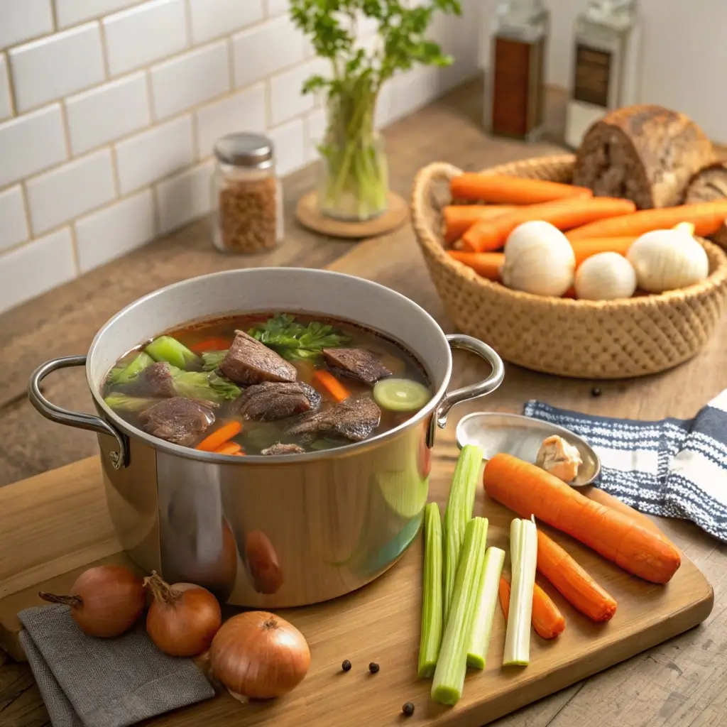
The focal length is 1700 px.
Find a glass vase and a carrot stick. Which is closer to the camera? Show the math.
Glass vase: pixel (353, 162), depth ≈ 163.2 cm
Carrot stick: pixel (579, 517), depth ≈ 118.8 cm
Compare the depths: 118.8 < 163.2
Answer: carrot stick
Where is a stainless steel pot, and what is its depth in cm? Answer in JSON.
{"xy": [282, 493], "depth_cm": 105.4}
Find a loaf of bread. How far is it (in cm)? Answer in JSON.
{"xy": [642, 155], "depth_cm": 151.1}
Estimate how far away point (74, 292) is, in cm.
152.5
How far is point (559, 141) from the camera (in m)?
1.851
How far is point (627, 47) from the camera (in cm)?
175.4
